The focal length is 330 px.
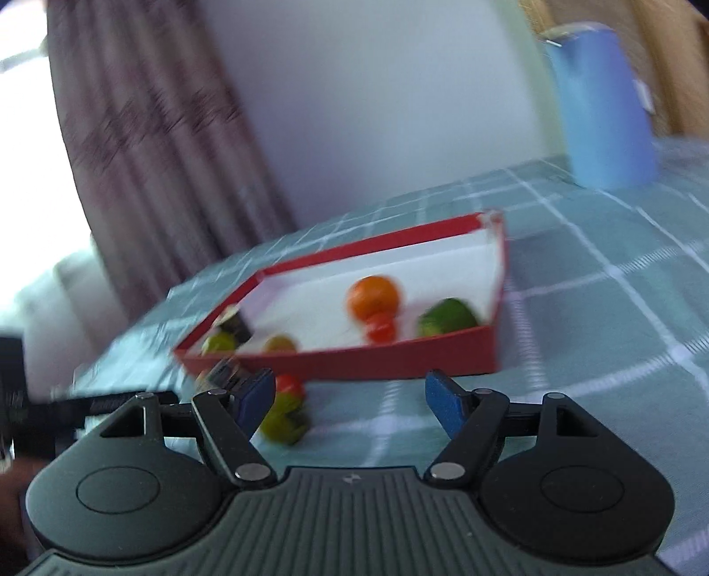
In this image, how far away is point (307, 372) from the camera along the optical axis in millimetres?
234

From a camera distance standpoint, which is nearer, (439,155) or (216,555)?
(216,555)

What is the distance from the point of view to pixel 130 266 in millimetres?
942

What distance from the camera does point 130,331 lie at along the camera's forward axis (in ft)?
2.082

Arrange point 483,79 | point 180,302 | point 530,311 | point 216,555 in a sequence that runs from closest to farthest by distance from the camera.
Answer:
point 216,555, point 530,311, point 180,302, point 483,79

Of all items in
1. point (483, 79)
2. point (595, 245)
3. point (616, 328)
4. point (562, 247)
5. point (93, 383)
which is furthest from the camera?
point (483, 79)

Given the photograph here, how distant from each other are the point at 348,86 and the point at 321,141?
26.0 centimetres

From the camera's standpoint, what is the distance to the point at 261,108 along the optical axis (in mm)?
1251

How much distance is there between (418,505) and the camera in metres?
0.048

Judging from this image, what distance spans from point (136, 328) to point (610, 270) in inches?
31.60

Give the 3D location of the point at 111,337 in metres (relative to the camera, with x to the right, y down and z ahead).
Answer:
(-0.835, 0.142, 0.931)

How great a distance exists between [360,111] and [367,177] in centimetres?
26.1

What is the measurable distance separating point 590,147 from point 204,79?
1.476 metres

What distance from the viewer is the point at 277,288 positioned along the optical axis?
45.1 cm

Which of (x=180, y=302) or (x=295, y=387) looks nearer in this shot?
(x=295, y=387)

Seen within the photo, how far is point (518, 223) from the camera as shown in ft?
1.124

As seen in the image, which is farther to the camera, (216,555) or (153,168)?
(153,168)

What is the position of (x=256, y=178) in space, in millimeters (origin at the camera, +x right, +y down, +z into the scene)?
(-431, -541, 1401)

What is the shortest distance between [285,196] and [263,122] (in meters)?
0.364

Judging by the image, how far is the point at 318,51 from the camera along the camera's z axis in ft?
3.298

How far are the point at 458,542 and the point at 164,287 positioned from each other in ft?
3.999

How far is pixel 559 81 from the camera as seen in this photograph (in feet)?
1.039

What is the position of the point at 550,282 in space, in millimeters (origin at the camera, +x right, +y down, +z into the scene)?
(156, -11, 226)
